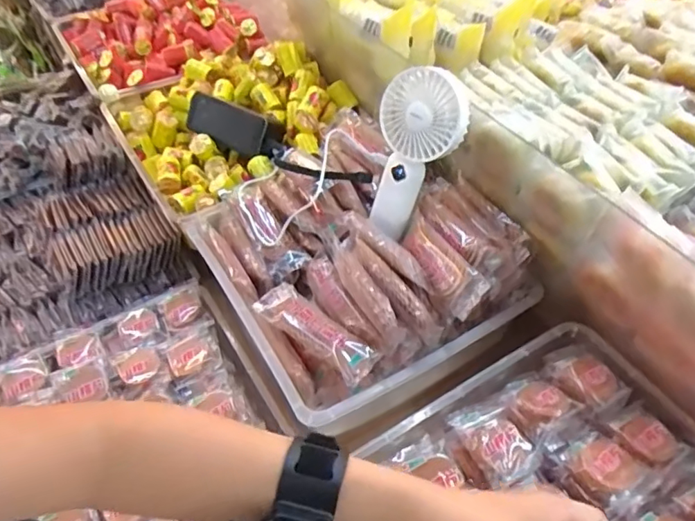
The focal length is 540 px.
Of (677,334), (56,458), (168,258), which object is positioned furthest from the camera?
(168,258)

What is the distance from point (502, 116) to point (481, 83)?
0.089m

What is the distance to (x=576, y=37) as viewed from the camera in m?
0.747

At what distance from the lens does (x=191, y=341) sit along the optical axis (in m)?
0.587

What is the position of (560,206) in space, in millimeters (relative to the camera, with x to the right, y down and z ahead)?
(192, -48, 485)

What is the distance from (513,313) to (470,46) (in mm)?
345

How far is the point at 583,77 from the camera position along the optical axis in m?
0.623

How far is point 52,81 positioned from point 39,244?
0.342 metres

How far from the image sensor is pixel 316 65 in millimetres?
772

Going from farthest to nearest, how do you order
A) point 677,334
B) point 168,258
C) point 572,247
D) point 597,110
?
point 168,258, point 597,110, point 572,247, point 677,334

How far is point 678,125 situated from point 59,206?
73.6 cm

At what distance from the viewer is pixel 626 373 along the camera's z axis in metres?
0.499

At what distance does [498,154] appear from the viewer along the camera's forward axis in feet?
1.752

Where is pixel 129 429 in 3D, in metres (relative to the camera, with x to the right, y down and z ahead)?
(-0.122, 0.095, 0.302)

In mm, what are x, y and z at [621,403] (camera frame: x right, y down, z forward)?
(241, 126, 474)

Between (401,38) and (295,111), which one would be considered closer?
(401,38)

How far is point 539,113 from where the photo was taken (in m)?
0.572

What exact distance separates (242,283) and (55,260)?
10.61 inches

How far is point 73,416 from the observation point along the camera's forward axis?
295 mm

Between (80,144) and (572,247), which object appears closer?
(572,247)

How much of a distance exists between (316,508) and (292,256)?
302 millimetres

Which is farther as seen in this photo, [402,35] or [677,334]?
[402,35]

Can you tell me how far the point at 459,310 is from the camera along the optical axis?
19.60 inches
